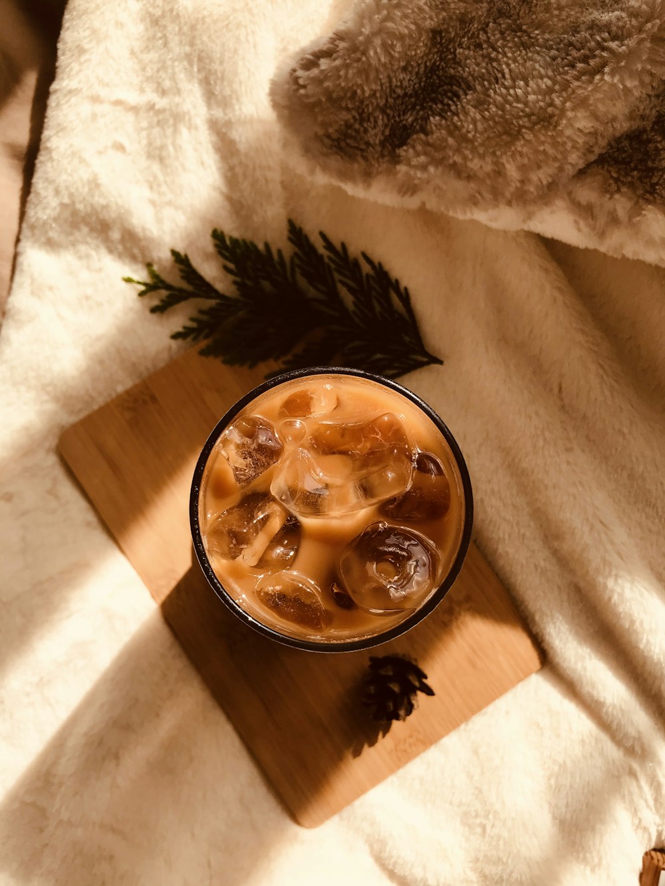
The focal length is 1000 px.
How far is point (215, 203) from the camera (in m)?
0.35
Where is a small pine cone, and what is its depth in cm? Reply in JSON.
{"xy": [393, 688], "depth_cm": 32.8}
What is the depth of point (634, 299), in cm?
33.7
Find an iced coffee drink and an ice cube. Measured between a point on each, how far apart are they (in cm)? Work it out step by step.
Iced coffee drink: pixel (332, 508), depth ~ 29.5 cm
Ice cube: pixel (345, 468), depth ~ 29.8 cm
Gap in the image plane ~ 1.2 cm
Depth gap = 29.8 - 29.5 = 0.3 cm
Distance = sqrt(gap in the image plane**2 + depth gap**2) = sqrt(1.2**2 + 0.3**2) = 1.2 cm
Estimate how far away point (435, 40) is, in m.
0.30
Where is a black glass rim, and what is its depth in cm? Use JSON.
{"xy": [312, 643], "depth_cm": 29.5}
